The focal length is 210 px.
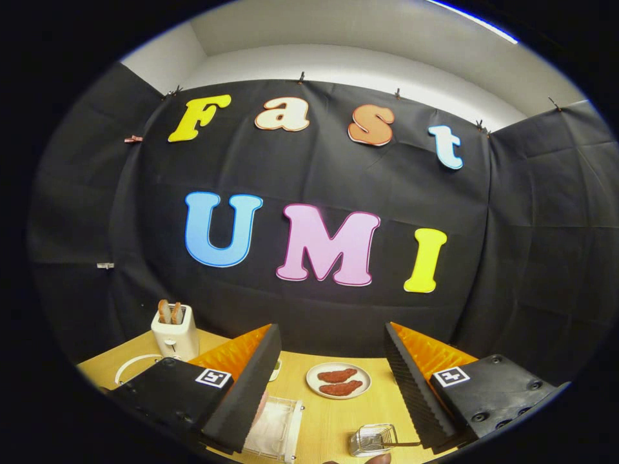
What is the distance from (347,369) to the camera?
0.544m

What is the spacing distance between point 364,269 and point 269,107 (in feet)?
2.904

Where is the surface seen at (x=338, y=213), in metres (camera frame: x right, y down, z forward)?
(0.103, -0.077, 0.761)

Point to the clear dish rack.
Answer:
[275, 426]

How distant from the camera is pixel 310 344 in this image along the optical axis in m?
0.727

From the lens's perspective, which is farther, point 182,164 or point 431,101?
point 431,101

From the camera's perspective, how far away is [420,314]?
74.7cm

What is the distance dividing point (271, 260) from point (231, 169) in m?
0.428

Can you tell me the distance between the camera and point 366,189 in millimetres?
768

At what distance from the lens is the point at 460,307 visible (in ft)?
2.495

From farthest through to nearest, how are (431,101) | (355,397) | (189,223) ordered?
(431,101) → (189,223) → (355,397)

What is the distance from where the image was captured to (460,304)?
2.494ft

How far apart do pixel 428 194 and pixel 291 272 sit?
661mm

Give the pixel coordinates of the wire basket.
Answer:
(373,439)

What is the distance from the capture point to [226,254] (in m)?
0.736

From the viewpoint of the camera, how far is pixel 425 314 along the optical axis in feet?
2.456

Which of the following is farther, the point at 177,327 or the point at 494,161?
the point at 494,161

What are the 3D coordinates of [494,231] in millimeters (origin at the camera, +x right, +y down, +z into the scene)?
(881, -18, 727)

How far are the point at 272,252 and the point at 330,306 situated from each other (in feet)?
1.020
